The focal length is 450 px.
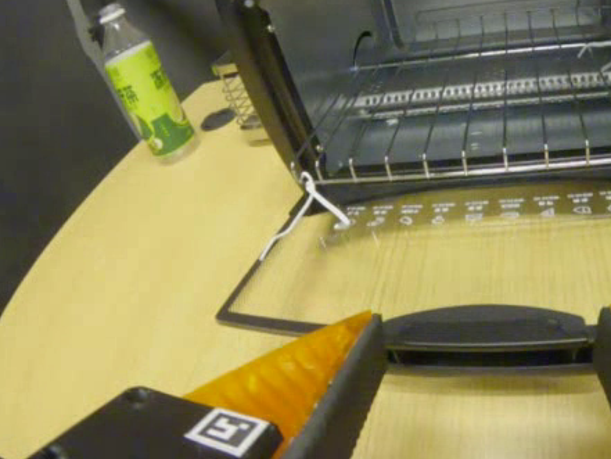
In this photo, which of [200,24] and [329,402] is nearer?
[329,402]

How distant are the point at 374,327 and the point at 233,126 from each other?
1.420 ft

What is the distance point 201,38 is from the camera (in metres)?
0.682

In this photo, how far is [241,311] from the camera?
302 mm

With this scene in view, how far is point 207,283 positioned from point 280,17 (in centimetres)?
21.5

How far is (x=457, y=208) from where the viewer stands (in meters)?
0.292

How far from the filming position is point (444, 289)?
248mm

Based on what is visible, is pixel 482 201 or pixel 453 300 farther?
pixel 482 201

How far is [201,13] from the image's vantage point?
2.117 feet

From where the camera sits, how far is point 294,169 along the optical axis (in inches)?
11.73

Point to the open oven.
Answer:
(517, 47)

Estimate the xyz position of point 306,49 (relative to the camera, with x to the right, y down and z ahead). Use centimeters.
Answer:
(-0.6, -13.1, 27.8)

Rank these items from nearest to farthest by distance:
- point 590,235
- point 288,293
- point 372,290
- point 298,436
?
point 298,436
point 590,235
point 372,290
point 288,293

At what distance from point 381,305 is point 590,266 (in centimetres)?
12.1

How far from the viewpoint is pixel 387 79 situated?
361 mm

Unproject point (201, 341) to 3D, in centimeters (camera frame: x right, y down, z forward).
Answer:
(-7.6, 8.6, 29.7)

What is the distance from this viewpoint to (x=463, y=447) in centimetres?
17.6
